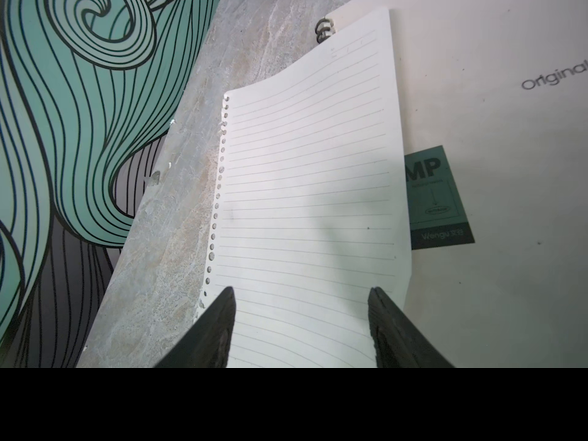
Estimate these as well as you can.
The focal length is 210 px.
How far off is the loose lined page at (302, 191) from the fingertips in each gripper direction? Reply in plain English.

0.2 cm to the right, 0.4 cm up and 8.8 cm forward in the gripper frame.

